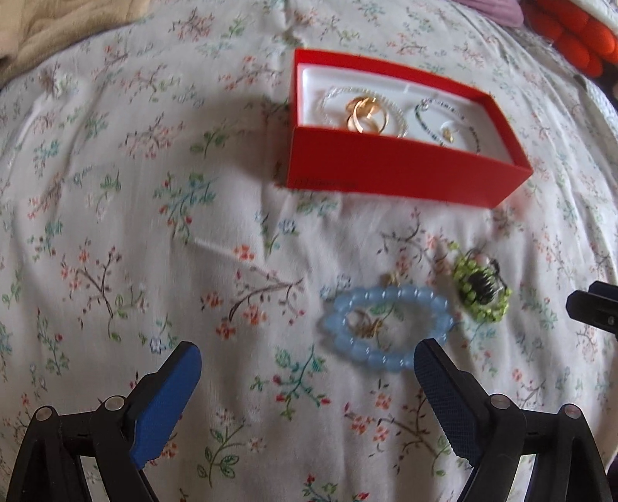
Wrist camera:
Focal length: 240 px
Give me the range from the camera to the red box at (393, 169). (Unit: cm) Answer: About 16.5 cm
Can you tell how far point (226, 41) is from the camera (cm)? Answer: About 22.0 cm
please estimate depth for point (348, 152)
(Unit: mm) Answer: About 152 mm
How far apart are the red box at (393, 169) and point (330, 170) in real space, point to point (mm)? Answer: About 41 mm
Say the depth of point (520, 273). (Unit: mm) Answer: About 186 mm
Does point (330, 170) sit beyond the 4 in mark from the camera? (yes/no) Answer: Yes
